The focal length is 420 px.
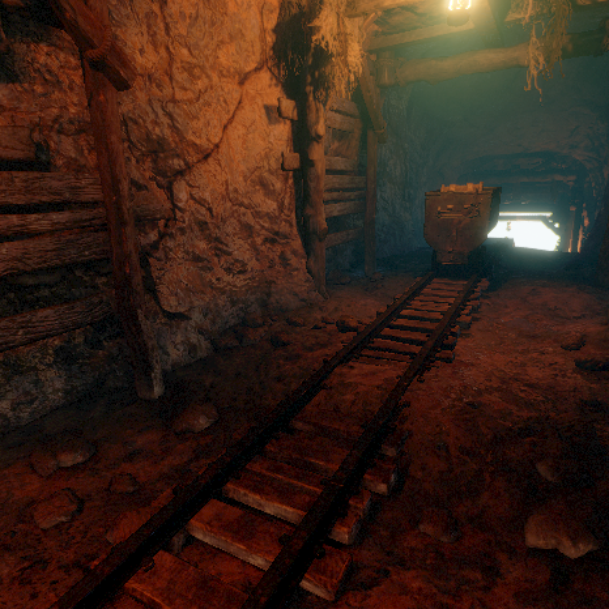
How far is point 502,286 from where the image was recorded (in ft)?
25.2

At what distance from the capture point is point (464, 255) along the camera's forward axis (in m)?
7.00

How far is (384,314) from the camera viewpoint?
17.4 feet

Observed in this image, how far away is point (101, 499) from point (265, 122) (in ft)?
17.3

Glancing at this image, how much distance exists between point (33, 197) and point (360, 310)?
4509 mm

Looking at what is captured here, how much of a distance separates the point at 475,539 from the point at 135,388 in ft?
11.1

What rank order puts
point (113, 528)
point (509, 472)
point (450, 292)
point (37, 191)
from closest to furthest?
1. point (113, 528)
2. point (509, 472)
3. point (37, 191)
4. point (450, 292)

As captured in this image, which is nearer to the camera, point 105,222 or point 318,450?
point 318,450

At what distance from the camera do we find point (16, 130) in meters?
3.02

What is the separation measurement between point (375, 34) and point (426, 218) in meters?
3.36

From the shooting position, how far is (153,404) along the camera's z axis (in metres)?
3.92

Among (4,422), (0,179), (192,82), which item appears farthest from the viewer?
(192,82)

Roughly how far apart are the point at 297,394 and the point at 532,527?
1790 millimetres

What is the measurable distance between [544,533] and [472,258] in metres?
5.61

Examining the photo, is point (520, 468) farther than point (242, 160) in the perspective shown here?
No

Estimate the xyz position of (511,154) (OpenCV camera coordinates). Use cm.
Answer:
(729, -524, 1536)

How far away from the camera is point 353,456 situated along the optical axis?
8.41ft

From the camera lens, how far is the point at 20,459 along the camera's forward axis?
2971 mm

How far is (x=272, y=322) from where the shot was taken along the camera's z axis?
6.08 meters

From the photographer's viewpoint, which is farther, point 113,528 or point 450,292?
point 450,292

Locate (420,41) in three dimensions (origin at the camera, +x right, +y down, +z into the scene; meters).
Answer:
(1.96, -4.46, 7.48)

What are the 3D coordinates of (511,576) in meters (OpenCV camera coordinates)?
(1.04, 1.37, 2.05)

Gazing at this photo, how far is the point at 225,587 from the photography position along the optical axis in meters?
1.82
